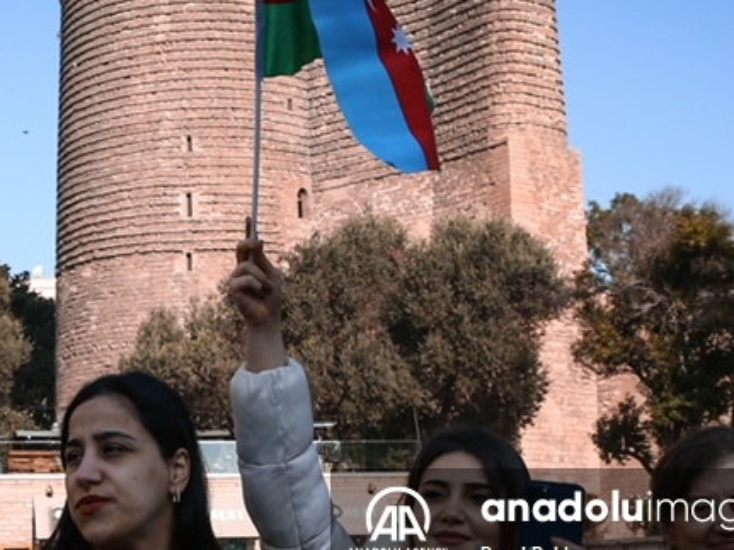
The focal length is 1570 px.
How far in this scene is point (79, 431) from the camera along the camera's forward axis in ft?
9.19

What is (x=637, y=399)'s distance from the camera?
3718 cm

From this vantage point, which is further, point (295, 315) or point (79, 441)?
point (295, 315)

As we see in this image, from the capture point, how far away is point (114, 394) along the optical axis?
284 centimetres

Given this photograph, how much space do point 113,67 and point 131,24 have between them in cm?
108

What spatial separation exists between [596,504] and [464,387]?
24204 mm

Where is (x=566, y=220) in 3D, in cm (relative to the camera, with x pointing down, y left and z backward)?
(-116, -428, -3460)

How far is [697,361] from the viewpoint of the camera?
27.0 metres

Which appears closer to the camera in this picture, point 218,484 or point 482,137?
point 218,484

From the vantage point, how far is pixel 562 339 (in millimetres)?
33400

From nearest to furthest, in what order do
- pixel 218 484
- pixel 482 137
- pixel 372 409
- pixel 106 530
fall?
pixel 106 530, pixel 218 484, pixel 372 409, pixel 482 137

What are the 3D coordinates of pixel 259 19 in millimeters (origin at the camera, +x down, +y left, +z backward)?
(-587, 248, -3644)

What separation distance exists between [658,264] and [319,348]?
6139 mm

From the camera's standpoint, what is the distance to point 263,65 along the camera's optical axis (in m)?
3.66

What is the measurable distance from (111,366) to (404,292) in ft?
31.7

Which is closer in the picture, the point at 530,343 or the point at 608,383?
the point at 530,343

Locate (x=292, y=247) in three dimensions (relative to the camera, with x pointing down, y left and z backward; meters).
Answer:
(-0.65, 1.80, -37.61)

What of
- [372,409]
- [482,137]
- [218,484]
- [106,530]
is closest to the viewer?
[106,530]

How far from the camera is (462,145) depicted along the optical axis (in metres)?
35.5

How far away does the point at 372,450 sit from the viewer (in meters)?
25.5

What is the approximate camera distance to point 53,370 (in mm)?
43288

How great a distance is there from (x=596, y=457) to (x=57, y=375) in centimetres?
1386

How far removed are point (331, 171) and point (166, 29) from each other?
515 cm
